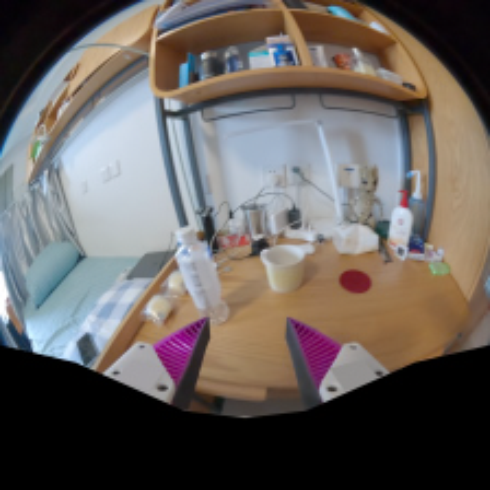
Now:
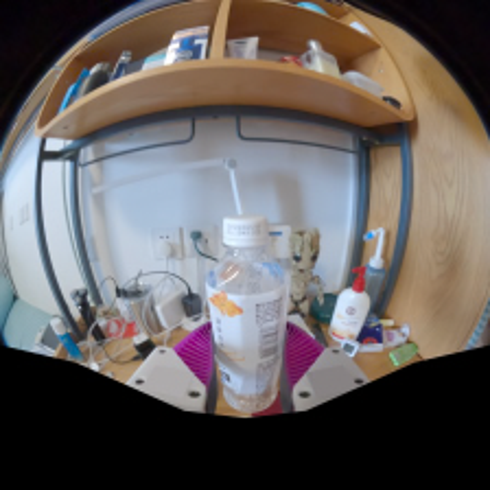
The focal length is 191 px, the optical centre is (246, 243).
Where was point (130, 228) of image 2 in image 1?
[244, 166]
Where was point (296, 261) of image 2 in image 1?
[364, 184]
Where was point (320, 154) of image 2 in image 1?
[374, 117]
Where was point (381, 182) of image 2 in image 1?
[417, 140]
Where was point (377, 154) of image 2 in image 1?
[412, 120]
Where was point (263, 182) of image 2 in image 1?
[339, 135]
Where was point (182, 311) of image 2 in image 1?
[287, 221]
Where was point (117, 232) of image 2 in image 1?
[232, 170]
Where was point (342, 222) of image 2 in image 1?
[395, 167]
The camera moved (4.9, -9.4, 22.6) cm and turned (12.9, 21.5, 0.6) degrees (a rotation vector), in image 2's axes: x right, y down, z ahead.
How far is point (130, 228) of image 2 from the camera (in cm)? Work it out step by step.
Match in image 1: (244, 166)
Lens distortion: too large to triangulate
Depth ≈ 45.2 cm
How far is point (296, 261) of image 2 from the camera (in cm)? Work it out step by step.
Match in image 1: (364, 184)
Lens distortion: too large to triangulate
Depth ≈ 37.7 cm
